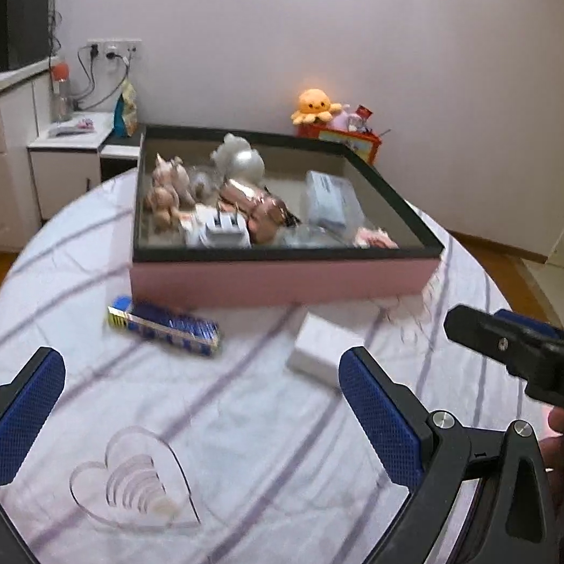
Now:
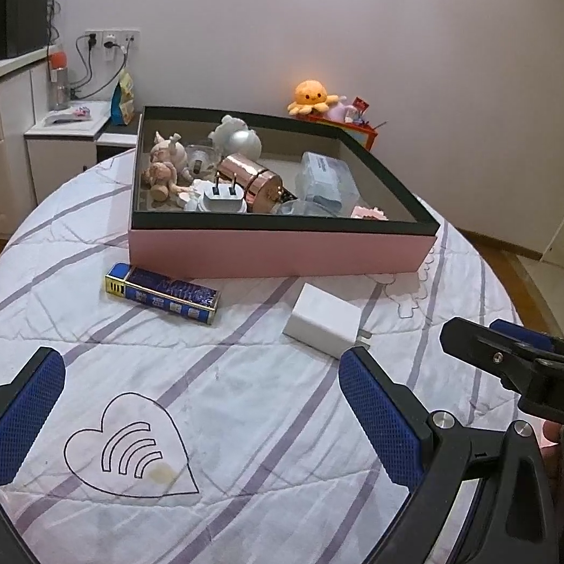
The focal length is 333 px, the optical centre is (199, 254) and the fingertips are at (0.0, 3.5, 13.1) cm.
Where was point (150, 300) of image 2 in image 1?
[152, 333]
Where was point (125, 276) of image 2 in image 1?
[127, 308]
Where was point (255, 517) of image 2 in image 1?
[254, 546]
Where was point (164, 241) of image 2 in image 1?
[166, 274]
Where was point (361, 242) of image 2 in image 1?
[365, 269]
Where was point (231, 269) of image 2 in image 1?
[233, 298]
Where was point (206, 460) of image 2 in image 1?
[208, 493]
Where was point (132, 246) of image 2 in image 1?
[134, 278]
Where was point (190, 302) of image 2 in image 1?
[192, 335]
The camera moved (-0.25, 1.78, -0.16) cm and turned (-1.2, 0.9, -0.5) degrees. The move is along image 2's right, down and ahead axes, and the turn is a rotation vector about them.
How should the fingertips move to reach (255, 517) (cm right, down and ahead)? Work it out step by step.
Same point in image 1: (254, 546)
Lens distortion: too large to triangulate
Estimated depth: about 12.6 cm
Right of the camera: about 2.8 cm
Down from the camera: about 13.2 cm
From the fingertips = (right, down, depth) - fingertips = (2.8, 13.2, 12.6) - (0.0, 3.5, 13.1) = (2.8, 9.7, -0.5) cm
Between the fingers? no
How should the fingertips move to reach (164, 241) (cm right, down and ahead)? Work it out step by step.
Same point in image 1: (166, 274)
Lens distortion: small
Without the rotation = (166, 274) rotated by (1.2, -0.9, 0.5) degrees = (161, 267)
Disparity in y = 267 - 241 = 26 px
Pixels from centre = 267 - 254 = 13 px
Depth = (focal length * move down - pixels from centre * move ahead) / disparity = (333 * 1.78 - 13 * (-0.16)) / 26 = (592.74 - (-2.08)) / 26 = 594.82 / 26 = 22.9 cm
Right of the camera = (x - centre x) * depth / focal length = (164 - 199) * 22.9 / 333 = -2.4 cm
Down from the camera = (y - centre y) * depth / focal length = (241 - 254) * 22.9 / 333 = -0.9 cm
From the fingertips = (right, down, depth) - fingertips = (-2.4, -0.9, 22.9) - (0.0, 3.5, 13.1) = (-2.4, -4.4, 9.8) cm
Between the fingers? no
